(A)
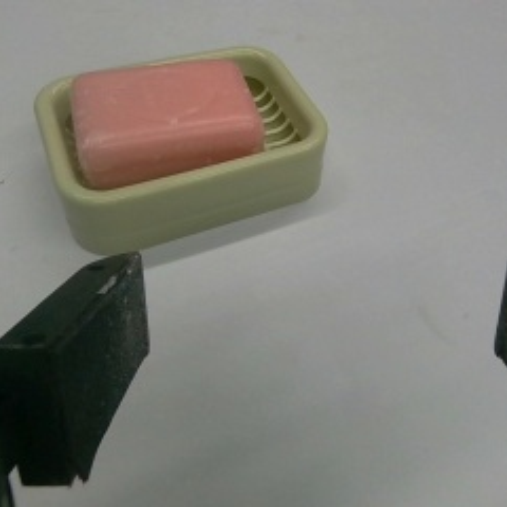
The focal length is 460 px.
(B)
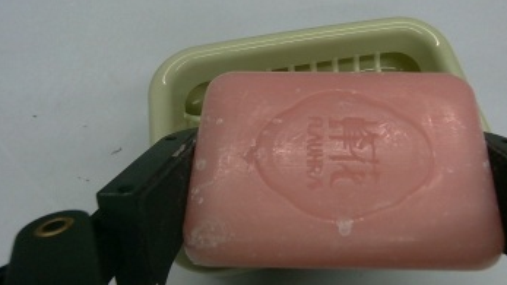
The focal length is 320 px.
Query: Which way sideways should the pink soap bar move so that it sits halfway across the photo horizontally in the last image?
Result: left
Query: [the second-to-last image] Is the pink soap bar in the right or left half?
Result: left
